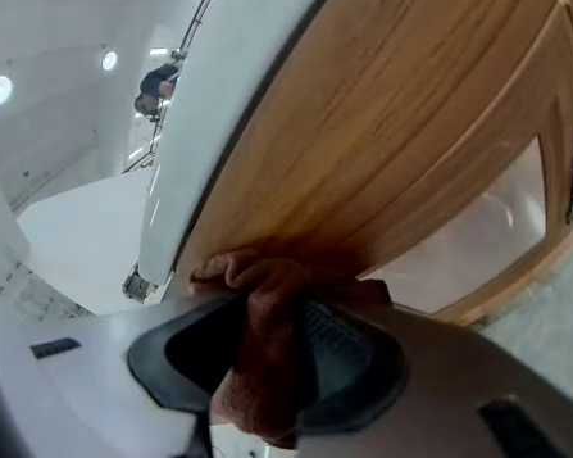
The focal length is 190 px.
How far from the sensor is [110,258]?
236.6 cm

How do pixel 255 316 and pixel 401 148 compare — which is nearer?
pixel 401 148

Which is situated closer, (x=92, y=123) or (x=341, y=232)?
(x=341, y=232)

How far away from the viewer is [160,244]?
0.339ft

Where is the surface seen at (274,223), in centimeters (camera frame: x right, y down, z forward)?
(-0.5, -0.2, 8.8)

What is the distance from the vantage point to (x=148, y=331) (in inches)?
2.12

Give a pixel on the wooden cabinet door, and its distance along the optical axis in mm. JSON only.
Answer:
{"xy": [431, 90], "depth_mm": 45}

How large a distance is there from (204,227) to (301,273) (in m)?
0.06

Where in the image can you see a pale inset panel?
[480, 227]

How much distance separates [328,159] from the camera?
68mm

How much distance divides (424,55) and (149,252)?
0.17 m

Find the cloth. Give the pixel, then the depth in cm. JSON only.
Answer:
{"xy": [260, 367], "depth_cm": 9.6}

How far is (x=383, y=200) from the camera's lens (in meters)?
0.09

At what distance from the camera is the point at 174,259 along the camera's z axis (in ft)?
0.39

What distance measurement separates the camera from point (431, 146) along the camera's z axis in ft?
0.23

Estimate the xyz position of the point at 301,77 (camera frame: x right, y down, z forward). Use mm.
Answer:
(5, -43, 46)

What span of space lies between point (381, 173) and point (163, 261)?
0.14 meters

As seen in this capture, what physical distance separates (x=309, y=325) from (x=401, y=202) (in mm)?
77

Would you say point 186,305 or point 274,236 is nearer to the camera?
point 186,305

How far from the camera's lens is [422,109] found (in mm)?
60
